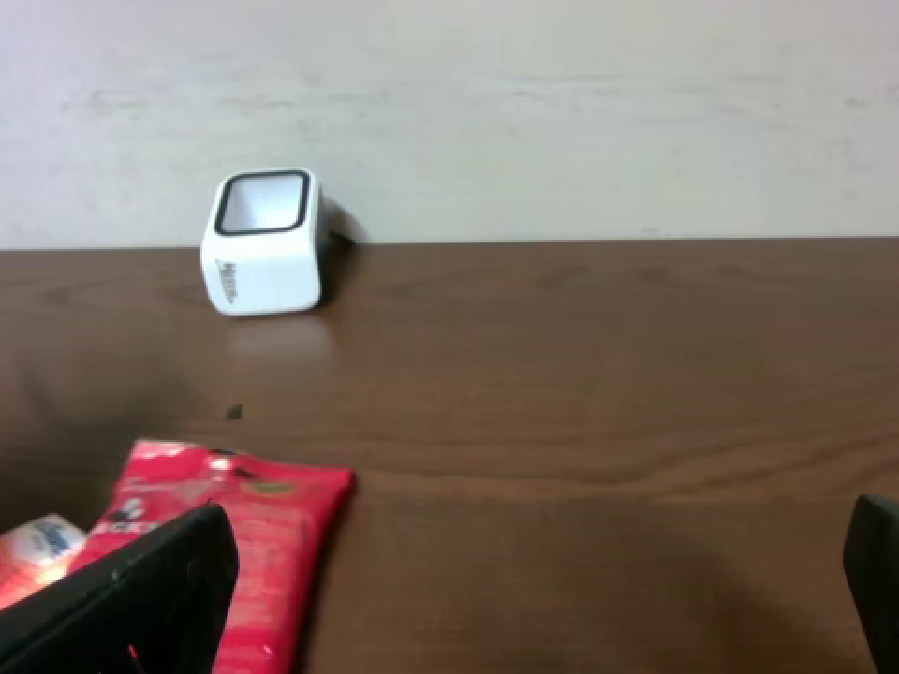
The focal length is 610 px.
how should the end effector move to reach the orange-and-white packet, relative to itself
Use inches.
left 8.5, down 4.8, forward 4.6
